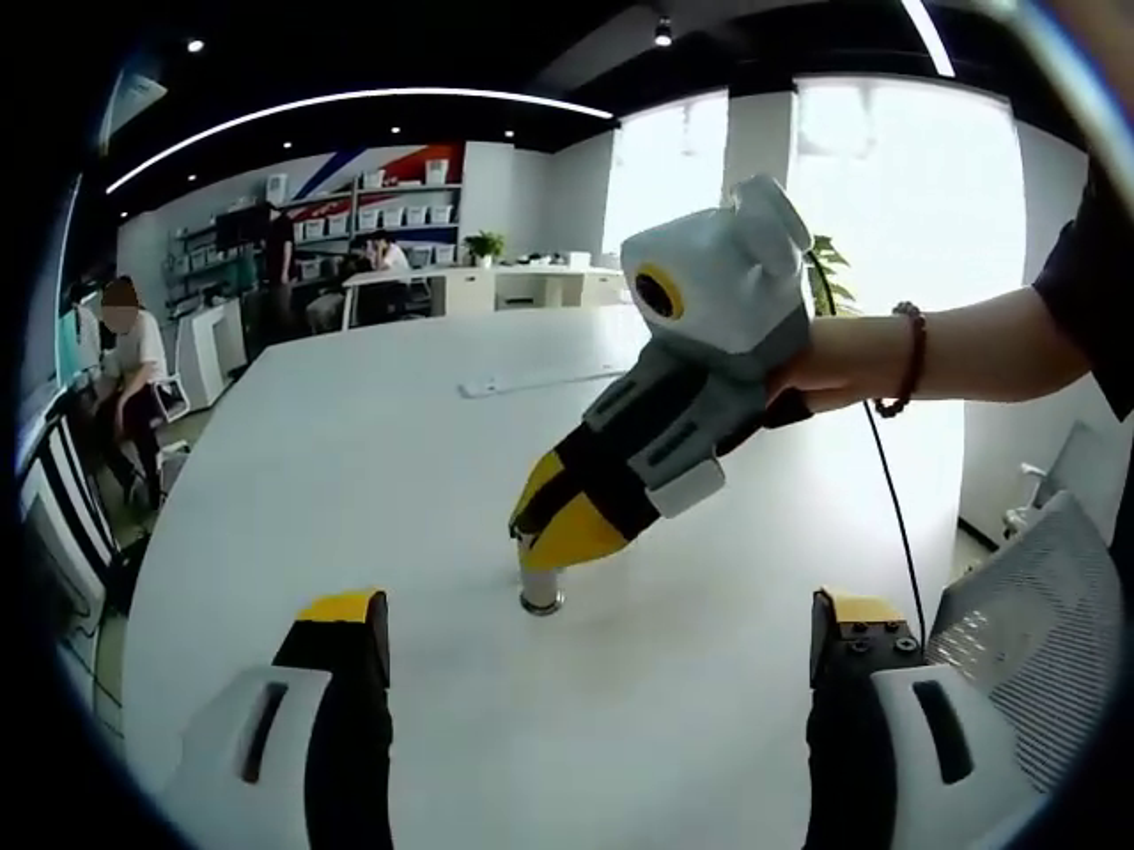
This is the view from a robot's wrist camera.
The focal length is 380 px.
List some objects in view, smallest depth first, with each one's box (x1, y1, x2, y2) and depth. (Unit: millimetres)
white desk: [342, 266, 624, 331], 2700 mm
green potted plant: [464, 230, 505, 267], 3089 mm
white storage bin: [328, 212, 349, 236], 3598 mm
white storage bin: [358, 205, 381, 232], 3823 mm
white storage bin: [381, 205, 404, 228], 4020 mm
white storage bin: [425, 159, 448, 186], 4055 mm
white storage bin: [429, 205, 454, 225], 4387 mm
white storage bin: [406, 244, 432, 269], 4473 mm
white storage bin: [434, 244, 455, 266], 4664 mm

